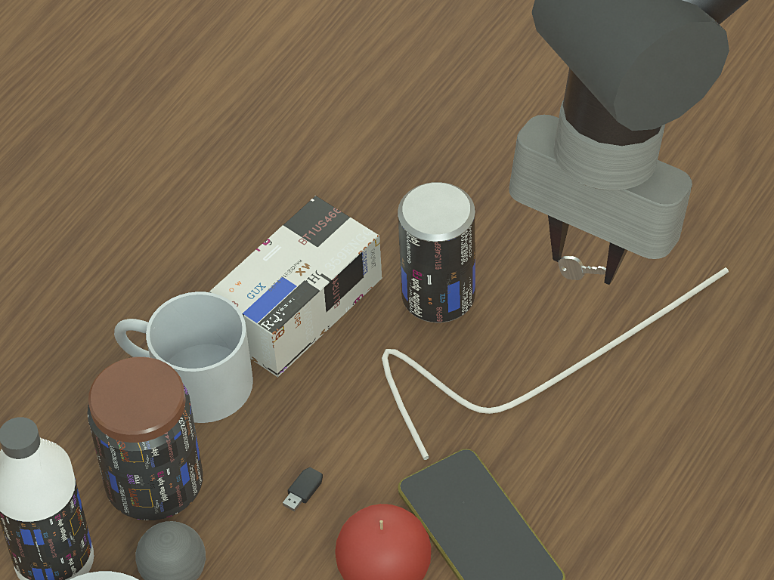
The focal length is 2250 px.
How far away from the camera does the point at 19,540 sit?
5.842 ft

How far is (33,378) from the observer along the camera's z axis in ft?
6.48

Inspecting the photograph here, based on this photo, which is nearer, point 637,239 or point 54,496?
point 637,239

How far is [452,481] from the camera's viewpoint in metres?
1.88

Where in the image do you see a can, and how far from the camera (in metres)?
[437, 251], 1.914 metres

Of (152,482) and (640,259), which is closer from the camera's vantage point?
(152,482)

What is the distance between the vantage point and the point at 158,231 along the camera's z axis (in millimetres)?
2073

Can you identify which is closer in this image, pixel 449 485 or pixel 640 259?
pixel 449 485

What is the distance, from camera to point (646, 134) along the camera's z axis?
1514 mm

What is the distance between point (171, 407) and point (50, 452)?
0.11 metres

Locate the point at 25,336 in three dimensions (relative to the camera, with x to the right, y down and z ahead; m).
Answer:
(-0.322, 0.041, 2.003)

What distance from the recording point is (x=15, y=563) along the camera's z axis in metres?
1.83

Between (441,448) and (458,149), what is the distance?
34.0 centimetres

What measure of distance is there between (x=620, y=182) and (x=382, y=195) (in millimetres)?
580

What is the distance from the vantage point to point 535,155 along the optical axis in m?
1.57

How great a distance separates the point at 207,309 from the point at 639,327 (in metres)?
0.38

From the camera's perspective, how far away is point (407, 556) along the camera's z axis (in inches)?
70.02

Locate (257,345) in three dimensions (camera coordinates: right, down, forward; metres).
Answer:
(-0.112, 0.048, 1.951)

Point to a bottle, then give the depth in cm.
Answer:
[41,506], 174.1 cm
